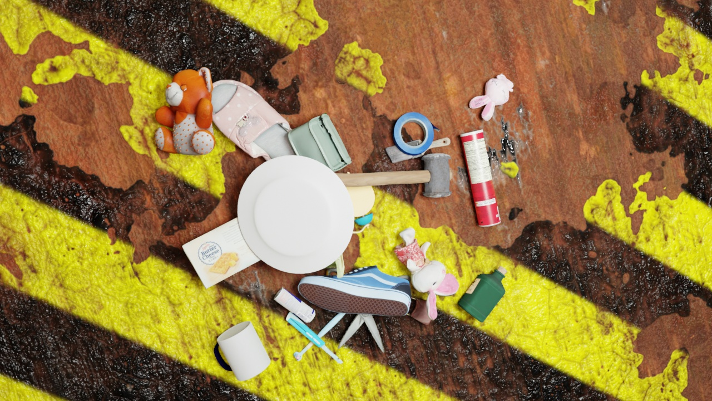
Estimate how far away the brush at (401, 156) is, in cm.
115.2
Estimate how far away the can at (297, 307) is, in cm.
112.1
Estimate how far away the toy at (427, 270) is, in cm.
113.2
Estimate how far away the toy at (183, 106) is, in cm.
102.0
